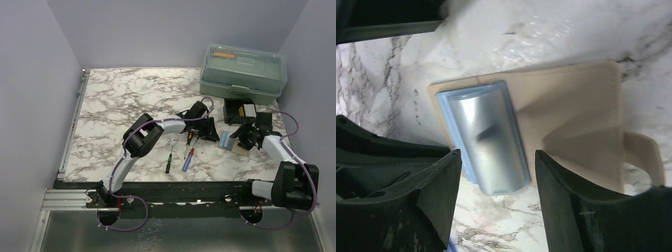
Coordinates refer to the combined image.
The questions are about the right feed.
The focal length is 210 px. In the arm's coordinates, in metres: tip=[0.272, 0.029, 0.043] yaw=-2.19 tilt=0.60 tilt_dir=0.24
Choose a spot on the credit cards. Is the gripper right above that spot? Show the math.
Credit cards: pixel (489, 137)
Where the gripper would land: (509, 141)
Offset right in the picture ≈ -0.014 m
Offset up in the picture ≈ 0.005 m
Picture right, in the arm's axes = (cos(yaw), sin(yaw)) = (cos(-2.19), sin(-2.19)) = (-0.580, -0.814)
Picture up, in the arm's axes = (-sin(yaw), cos(yaw)) = (0.814, -0.580)
Move = offset right × picture right + offset up × picture up = -0.014 × (-0.580, -0.814) + 0.005 × (0.814, -0.580) = (0.012, 0.008) m
Target = tip + move = (0.272, 0.029) + (0.012, 0.008) = (0.284, 0.037) m
Length of the move = √(0.012² + 0.008²) = 0.014 m
Lined up (within 0.02 m)? 0.014 < 0.02, so yes
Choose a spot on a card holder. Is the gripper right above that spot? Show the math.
Card holder: pixel (572, 121)
Where the gripper would land: (509, 141)
Offset right in the picture ≈ 0.043 m
Offset up in the picture ≈ 0.024 m
Picture right, in the arm's axes = (cos(yaw), sin(yaw)) = (cos(-2.19), sin(-2.19)) = (-0.580, -0.814)
Picture up, in the arm's axes = (-sin(yaw), cos(yaw)) = (0.814, -0.580)
Move = offset right × picture right + offset up × picture up = 0.043 × (-0.580, -0.814) + 0.024 × (0.814, -0.580) = (-0.005, -0.049) m
Target = tip + move = (0.272, 0.029) + (-0.005, -0.049) = (0.267, -0.020) m
Length of the move = √((-0.005)² + (-0.049)²) = 0.049 m
Lined up (within 0.02 m)? 0.049 ≥ 0.02, so no
